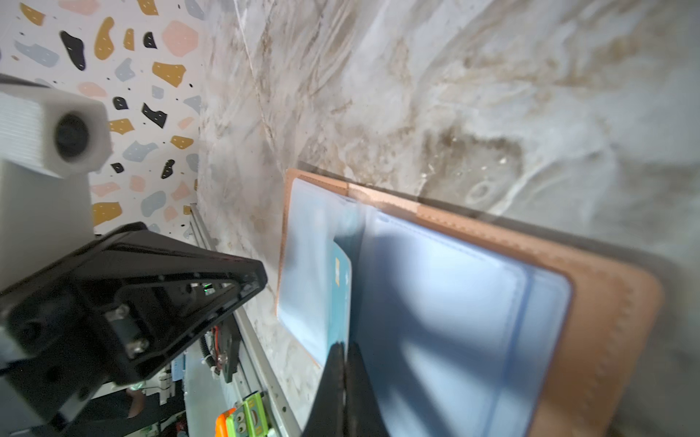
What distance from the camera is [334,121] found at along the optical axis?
0.446ft

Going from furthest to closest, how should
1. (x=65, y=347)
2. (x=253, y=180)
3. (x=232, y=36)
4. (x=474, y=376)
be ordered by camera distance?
(x=232, y=36) → (x=253, y=180) → (x=65, y=347) → (x=474, y=376)

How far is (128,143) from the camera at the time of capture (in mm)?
481

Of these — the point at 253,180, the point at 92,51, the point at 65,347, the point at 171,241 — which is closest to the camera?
the point at 65,347

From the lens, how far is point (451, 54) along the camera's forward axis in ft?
0.276

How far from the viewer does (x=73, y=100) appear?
102mm

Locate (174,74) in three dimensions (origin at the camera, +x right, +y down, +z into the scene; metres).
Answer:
(-0.341, -0.264, 0.486)

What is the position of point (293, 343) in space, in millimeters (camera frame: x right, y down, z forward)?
(-38, 86, 177)

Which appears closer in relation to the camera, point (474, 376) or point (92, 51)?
point (474, 376)

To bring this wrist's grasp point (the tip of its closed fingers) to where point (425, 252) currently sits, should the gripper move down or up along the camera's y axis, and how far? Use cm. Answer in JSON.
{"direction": "up", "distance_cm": 3.9}

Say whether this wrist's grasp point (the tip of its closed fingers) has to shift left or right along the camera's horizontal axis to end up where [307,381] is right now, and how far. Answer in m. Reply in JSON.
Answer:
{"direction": "left", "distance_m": 0.024}

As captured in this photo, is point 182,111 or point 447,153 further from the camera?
point 182,111

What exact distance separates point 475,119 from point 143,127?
61.7cm

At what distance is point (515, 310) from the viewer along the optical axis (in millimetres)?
66

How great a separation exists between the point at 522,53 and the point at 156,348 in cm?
19.5

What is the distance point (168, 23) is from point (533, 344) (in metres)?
0.662

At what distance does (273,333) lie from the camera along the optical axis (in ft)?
0.674

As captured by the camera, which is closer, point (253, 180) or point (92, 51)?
point (253, 180)

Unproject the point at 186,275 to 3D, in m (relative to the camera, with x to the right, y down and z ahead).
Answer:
(-0.084, 0.029, 0.129)

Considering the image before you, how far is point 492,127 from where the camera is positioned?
7.4 cm

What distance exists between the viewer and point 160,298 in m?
0.138

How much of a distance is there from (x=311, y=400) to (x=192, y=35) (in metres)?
0.618

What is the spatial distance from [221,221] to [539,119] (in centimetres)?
36.4

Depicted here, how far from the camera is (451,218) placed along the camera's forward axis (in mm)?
84

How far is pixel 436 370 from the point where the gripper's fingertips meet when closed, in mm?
34

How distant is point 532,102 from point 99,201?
0.680 meters

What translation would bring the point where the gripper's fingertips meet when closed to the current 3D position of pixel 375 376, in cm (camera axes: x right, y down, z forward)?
(1.4, 1.3, 1.0)
